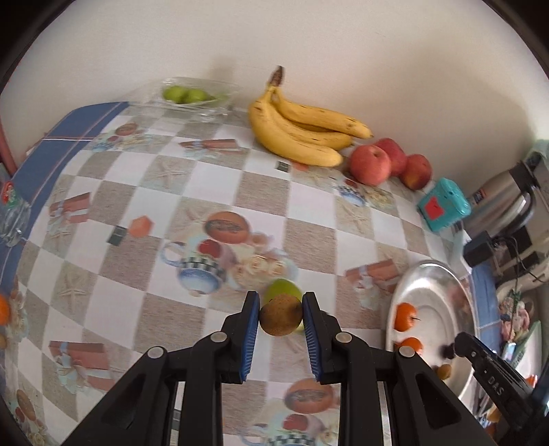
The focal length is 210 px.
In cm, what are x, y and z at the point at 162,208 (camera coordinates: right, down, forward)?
(-13.9, -4.0, 22.4)

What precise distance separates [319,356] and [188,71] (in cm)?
49.5

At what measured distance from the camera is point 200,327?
0.586 ft

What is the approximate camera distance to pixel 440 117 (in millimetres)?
308

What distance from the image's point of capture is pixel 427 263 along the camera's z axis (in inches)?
9.71

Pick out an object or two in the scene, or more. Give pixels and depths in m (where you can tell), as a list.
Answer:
- brown kiwi (280, 315): 0.118 m
- green fruit (281, 289)
- bananas (294, 130): 0.315 m
- checked bench (171, 191): 0.237 m

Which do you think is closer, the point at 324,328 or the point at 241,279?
the point at 324,328

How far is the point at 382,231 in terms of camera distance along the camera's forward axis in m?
0.294

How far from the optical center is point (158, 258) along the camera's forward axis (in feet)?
0.650

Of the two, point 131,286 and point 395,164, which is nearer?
point 131,286

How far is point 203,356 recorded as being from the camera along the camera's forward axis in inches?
2.62

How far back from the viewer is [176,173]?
0.821 ft

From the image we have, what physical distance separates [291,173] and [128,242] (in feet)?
0.777

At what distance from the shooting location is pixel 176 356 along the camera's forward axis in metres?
0.070

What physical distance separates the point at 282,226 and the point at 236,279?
84 mm

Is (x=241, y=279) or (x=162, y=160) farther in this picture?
(x=162, y=160)

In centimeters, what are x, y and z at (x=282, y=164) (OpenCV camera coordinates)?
(0.7, -11.7, 30.6)
